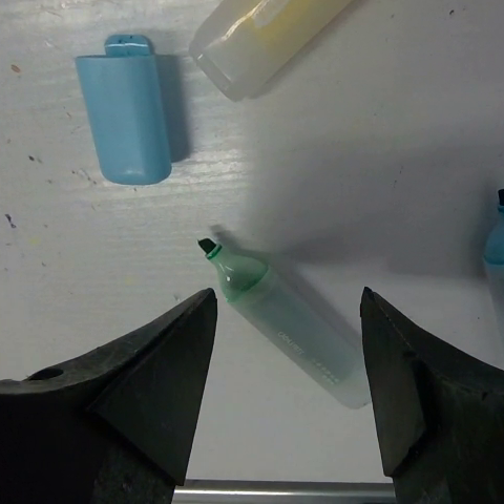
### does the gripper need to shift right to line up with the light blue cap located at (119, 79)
No.

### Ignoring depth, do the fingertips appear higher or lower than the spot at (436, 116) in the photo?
The fingertips are lower in the photo.

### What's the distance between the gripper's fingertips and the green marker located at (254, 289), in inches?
Approximately 0.7 inches.

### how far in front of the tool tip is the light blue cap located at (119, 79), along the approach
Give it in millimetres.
Still 36 millimetres.

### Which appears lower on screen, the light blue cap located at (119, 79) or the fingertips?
In the picture, the fingertips appear lower than the light blue cap located at (119, 79).

